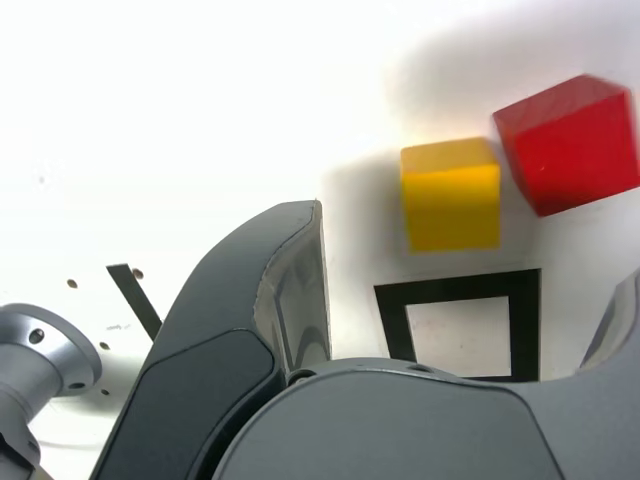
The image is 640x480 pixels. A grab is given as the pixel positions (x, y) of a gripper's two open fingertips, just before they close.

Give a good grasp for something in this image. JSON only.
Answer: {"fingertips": [[404, 237], [410, 130]]}

